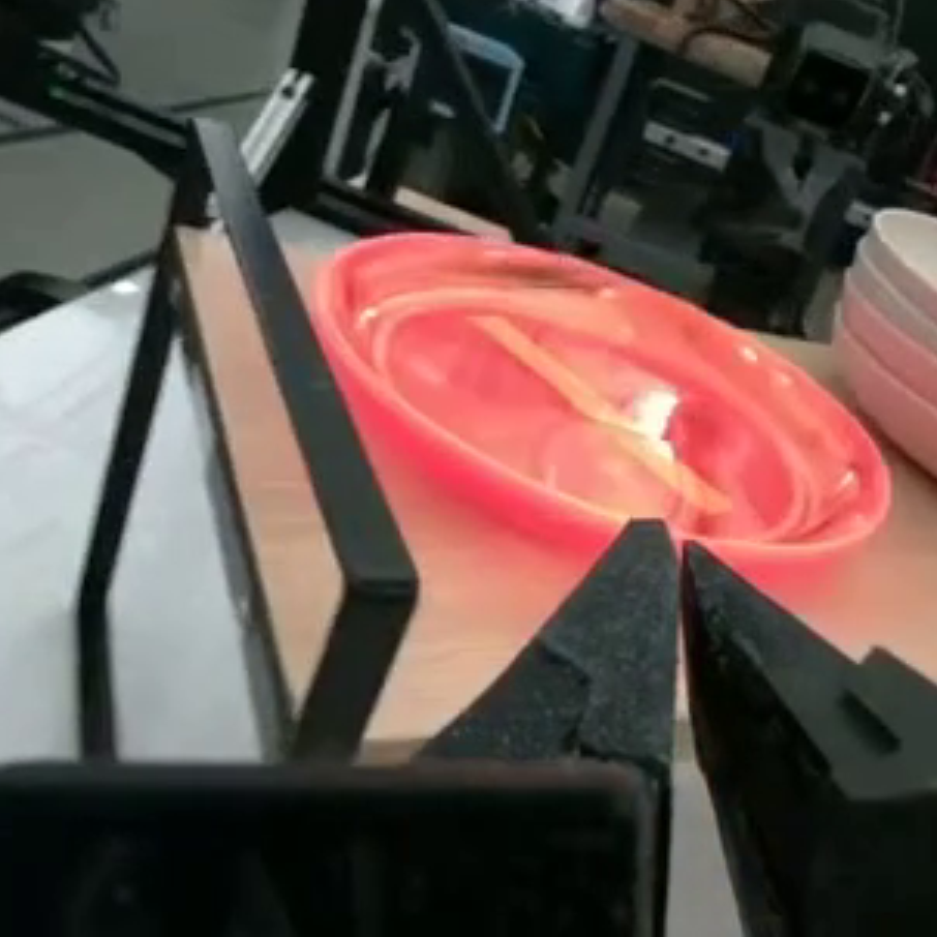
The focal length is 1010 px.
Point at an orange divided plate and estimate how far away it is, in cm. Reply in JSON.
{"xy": [581, 404], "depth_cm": 26.8}
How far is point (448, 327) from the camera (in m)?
0.28
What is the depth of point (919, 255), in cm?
39.0
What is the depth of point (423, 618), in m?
0.17
